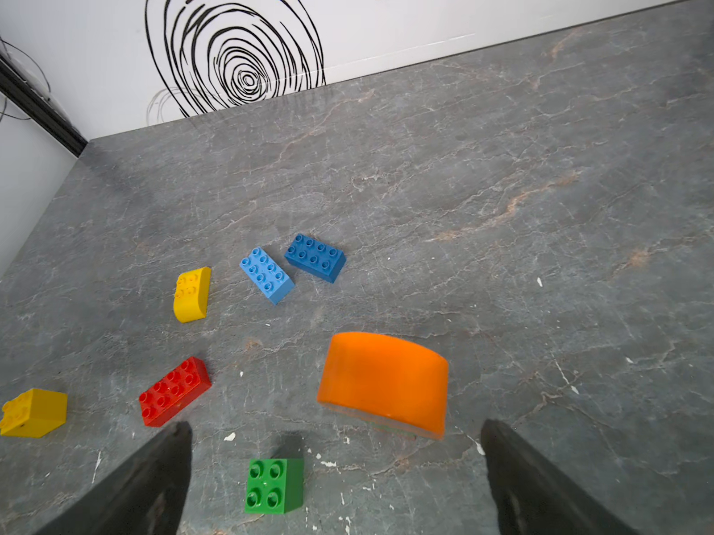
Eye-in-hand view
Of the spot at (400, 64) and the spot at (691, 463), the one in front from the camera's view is the spot at (691, 463).
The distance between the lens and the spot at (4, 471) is 29.8cm.
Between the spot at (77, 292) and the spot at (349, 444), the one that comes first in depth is the spot at (349, 444).
